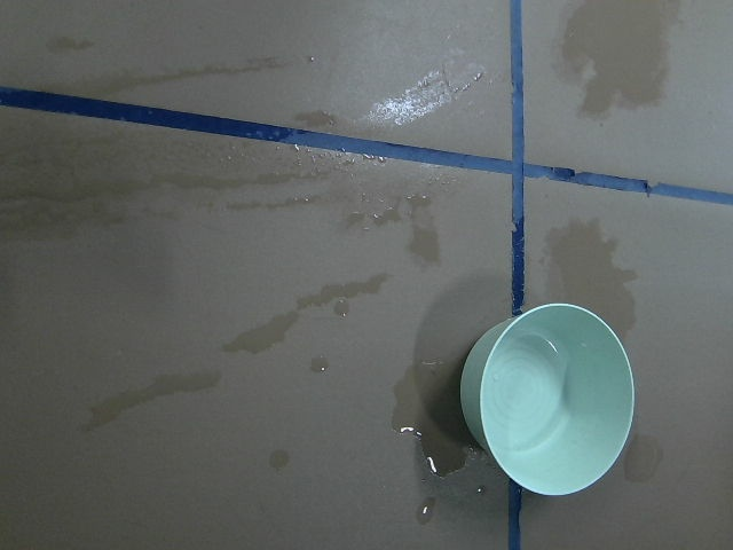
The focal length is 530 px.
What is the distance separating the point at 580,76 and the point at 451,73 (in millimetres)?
114

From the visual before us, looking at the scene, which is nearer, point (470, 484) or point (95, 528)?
point (95, 528)

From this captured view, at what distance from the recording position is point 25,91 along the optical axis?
28.2 cm

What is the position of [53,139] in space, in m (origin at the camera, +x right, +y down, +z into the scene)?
(-0.168, -0.075, 0.285)

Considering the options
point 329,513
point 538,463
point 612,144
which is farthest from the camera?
point 612,144

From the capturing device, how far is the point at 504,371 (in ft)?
1.21

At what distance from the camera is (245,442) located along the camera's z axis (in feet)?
1.02

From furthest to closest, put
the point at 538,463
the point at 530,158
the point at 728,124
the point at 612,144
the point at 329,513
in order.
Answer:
the point at 728,124 → the point at 612,144 → the point at 530,158 → the point at 538,463 → the point at 329,513

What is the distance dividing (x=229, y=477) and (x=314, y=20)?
11.23 inches

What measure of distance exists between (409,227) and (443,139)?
0.07 meters

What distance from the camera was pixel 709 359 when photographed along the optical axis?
0.44 metres

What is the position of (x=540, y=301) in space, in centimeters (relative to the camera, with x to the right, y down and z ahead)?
(12.6, 1.7, 38.9)

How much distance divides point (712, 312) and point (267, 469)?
38.4 cm

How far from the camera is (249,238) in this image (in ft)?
1.04

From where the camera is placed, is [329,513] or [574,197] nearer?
[329,513]

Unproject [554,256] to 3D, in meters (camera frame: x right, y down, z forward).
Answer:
(0.139, -0.016, 0.395)

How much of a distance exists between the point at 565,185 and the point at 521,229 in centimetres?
5.4

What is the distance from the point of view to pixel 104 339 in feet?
0.95

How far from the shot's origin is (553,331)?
0.37 meters

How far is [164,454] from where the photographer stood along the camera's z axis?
295mm

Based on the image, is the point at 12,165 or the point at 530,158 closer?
the point at 12,165

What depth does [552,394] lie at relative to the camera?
38.0cm

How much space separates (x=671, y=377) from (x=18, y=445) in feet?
1.48
